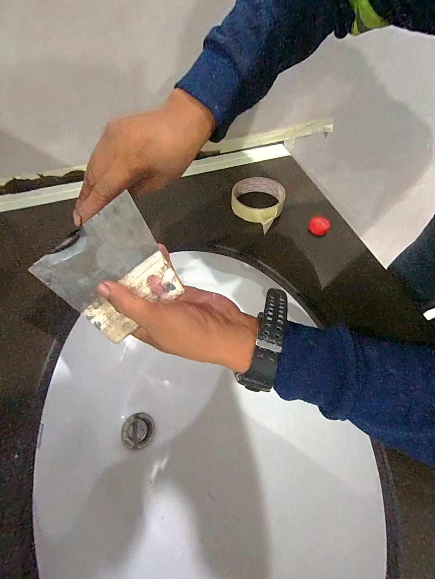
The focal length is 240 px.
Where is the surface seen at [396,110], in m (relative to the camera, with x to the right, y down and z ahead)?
(0.405, -0.404, 0.547)

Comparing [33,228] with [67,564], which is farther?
[33,228]

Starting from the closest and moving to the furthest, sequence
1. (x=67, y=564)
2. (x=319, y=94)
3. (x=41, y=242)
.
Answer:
(x=67, y=564), (x=41, y=242), (x=319, y=94)

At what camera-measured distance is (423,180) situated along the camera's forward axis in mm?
753

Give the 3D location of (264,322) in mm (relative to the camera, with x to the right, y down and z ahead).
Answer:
(42, 29, 216)

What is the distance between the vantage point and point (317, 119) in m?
0.496

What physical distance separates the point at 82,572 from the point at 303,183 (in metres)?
0.610

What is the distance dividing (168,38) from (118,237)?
13.44 inches

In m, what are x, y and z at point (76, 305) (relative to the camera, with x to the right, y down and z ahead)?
(-0.129, 0.015, 0.222)

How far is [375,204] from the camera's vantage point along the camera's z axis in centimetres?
80.7

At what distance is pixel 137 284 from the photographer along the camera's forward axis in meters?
0.220

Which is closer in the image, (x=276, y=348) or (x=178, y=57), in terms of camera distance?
(x=276, y=348)

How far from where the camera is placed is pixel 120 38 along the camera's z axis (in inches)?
13.09

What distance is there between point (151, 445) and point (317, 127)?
68.6cm

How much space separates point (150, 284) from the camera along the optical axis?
0.723 ft

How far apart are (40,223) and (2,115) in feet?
0.504

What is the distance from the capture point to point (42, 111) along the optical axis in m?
0.368

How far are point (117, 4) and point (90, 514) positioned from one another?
26.26 inches

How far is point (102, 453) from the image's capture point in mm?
375

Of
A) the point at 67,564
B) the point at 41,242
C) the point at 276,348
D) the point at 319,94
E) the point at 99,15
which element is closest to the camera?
the point at 276,348

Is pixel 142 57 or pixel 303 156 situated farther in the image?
pixel 303 156

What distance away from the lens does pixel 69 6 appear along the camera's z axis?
30.6 cm

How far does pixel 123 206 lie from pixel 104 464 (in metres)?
0.382
